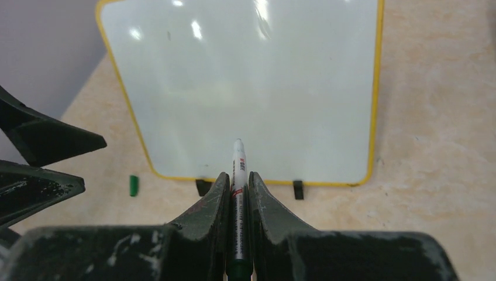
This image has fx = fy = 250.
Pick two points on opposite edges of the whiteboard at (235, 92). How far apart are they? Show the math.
Physical span ~ 33.4 cm
Edges: (125, 92), (376, 92)
Span in pixels = 376 - 125 = 251 px
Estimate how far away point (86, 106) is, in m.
0.64
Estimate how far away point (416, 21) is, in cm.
47.6
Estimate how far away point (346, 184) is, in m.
0.34
